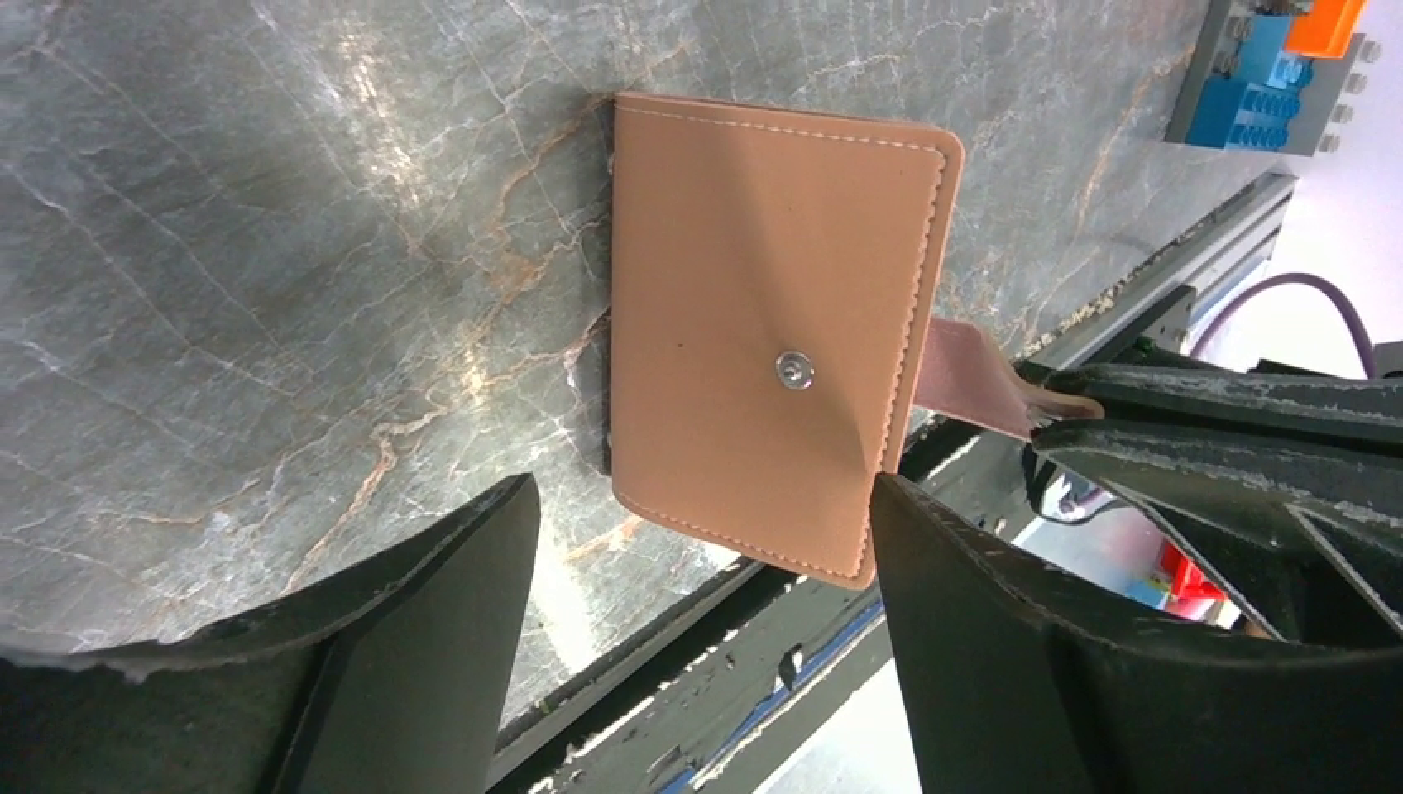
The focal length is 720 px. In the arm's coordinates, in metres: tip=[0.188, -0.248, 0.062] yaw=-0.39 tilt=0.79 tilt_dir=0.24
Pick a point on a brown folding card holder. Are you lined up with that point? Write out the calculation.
Brown folding card holder: pixel (786, 205)
Going straight down, the gripper lands at: (570, 400)
Error right in the image ~ 0.027 m
Error up in the image ~ 0.053 m
Image right, in the arm's axes = (cos(yaw), sin(yaw)) = (cos(-0.39), sin(-0.39)) = (0.925, -0.380)
Image up, in the arm's axes = (-sin(yaw), cos(yaw)) = (0.380, 0.925)
Move = error right * image right + error up * image up = 0.027 * (0.925, -0.380) + 0.053 * (0.380, 0.925) = (0.045, 0.039) m
Goal = tip + move = (0.188, -0.248) + (0.045, 0.039) = (0.233, -0.209) m
Distance to move = sqrt(0.045**2 + 0.039**2) = 0.060 m
Lined up (within 0.02 m)? 0.060 >= 0.02, so no
